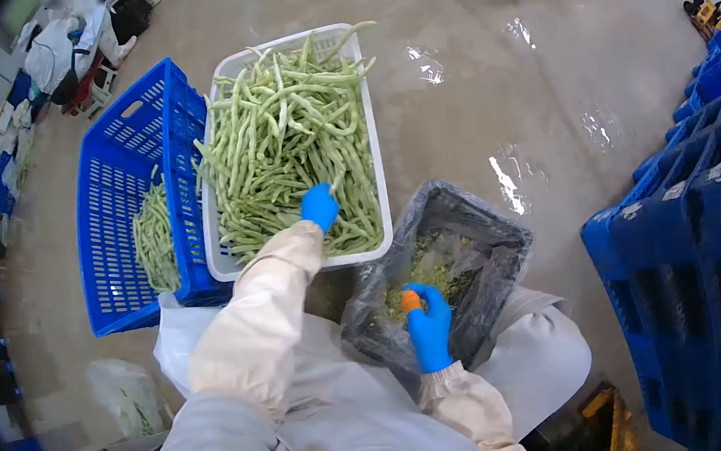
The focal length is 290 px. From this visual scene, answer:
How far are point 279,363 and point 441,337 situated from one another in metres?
0.219

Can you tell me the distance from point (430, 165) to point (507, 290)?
1.343ft

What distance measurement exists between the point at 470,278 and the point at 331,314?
15.51 inches

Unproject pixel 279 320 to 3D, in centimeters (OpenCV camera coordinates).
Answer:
(-9.9, 11.3, 32.8)

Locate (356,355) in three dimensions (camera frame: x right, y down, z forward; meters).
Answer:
(-0.013, 0.284, 0.597)

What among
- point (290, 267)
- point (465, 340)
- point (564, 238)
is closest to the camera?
point (290, 267)

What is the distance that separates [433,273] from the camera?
2.393 feet

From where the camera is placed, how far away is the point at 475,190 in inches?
30.30

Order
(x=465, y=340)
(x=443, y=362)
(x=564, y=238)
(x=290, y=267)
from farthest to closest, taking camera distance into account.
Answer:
1. (x=564, y=238)
2. (x=465, y=340)
3. (x=290, y=267)
4. (x=443, y=362)

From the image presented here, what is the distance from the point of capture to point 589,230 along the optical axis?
2.056 ft

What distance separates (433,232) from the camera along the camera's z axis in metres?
0.758

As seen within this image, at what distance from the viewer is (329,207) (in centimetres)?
51.9

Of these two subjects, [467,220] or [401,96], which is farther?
[401,96]

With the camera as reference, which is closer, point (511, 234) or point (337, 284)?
point (511, 234)

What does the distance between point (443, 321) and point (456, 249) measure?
392 millimetres

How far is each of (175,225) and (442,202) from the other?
1.881 ft

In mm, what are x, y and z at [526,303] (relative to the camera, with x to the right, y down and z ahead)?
(304, 146, 460)

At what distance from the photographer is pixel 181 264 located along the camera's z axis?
46.5cm

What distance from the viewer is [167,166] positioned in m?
0.488

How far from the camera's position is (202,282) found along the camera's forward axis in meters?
0.502

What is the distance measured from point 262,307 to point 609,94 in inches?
47.63

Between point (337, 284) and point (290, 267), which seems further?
point (337, 284)

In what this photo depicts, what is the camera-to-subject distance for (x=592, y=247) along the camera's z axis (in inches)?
24.63
